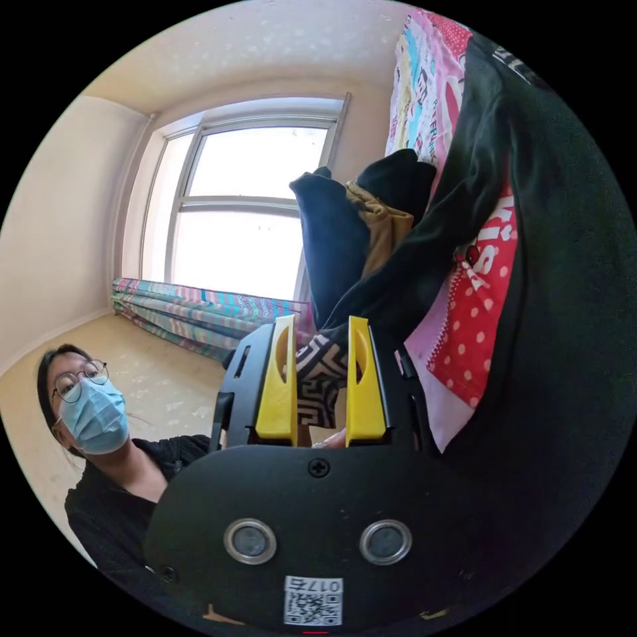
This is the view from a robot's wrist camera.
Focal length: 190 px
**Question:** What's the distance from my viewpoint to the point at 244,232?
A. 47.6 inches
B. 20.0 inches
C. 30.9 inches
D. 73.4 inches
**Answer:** A

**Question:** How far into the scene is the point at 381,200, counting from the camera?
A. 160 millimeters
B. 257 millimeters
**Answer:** B

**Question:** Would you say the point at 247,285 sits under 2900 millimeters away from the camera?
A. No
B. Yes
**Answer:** B

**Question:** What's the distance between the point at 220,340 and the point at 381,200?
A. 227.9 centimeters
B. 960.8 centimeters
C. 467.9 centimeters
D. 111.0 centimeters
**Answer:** D

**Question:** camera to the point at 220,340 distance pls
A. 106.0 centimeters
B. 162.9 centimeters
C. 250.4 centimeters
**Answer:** A

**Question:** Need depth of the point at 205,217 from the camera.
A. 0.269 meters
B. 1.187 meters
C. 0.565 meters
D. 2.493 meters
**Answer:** B

